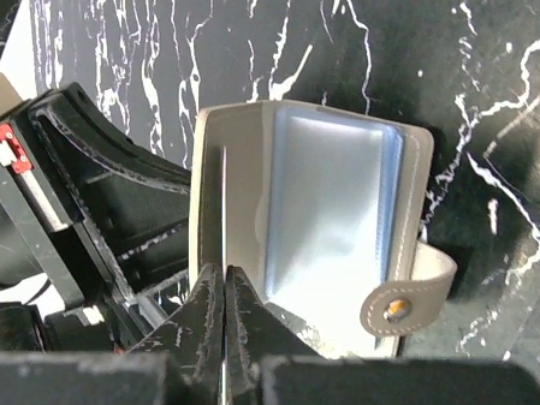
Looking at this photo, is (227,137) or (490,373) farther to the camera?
(227,137)

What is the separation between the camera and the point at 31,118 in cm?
18.3

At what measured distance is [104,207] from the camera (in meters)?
0.211

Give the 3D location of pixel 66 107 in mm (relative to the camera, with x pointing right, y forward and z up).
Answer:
(-87, 197, 41)

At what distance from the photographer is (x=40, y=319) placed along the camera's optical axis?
0.434 meters

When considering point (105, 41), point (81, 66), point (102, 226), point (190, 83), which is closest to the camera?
point (102, 226)

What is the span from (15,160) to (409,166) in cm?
15.0

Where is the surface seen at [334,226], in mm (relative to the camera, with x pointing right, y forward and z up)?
(25, 185, -9)

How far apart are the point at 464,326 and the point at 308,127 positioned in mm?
92

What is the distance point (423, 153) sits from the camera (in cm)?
16.9

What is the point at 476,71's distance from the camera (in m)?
0.155

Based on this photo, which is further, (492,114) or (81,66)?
(81,66)

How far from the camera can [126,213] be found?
0.217 metres

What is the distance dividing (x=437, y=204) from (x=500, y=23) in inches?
2.42

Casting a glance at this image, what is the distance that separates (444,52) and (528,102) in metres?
0.032

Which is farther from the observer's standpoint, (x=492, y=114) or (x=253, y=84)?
(x=253, y=84)

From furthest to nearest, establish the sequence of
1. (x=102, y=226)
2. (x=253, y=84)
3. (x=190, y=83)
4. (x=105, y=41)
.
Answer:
(x=105, y=41), (x=190, y=83), (x=253, y=84), (x=102, y=226)

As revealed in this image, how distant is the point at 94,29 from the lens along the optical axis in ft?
1.288

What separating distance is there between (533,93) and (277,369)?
0.140 meters

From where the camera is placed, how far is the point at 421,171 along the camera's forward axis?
0.556 ft

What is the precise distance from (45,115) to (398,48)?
14.0cm

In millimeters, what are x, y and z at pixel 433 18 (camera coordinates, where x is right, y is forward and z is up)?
(54, 163, 61)

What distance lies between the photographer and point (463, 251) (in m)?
0.169
